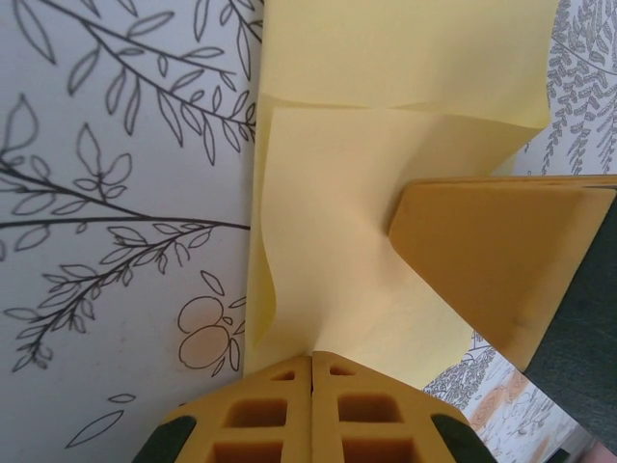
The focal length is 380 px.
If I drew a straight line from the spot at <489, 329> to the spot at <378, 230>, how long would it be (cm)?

Approx. 3.2 centimeters

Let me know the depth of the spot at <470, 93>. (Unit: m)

Approx. 0.095 meters

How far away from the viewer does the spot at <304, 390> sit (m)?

Approx. 0.072 meters

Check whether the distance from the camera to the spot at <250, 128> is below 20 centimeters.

Yes

